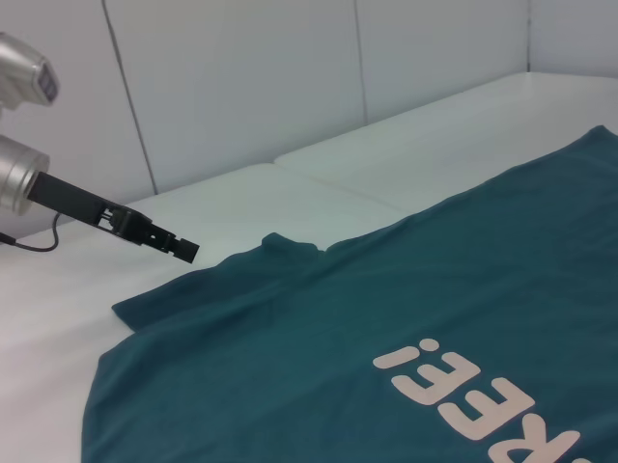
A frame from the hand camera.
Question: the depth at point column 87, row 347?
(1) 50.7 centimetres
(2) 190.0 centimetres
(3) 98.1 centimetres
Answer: 1

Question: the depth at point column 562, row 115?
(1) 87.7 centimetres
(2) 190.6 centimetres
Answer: 1

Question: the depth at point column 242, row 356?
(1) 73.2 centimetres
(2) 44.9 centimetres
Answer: 2

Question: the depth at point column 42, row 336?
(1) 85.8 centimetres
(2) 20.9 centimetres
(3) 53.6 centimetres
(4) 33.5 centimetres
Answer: 3

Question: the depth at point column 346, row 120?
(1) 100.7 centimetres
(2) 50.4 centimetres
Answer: 1

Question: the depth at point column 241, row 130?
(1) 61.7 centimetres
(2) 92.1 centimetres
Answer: 2

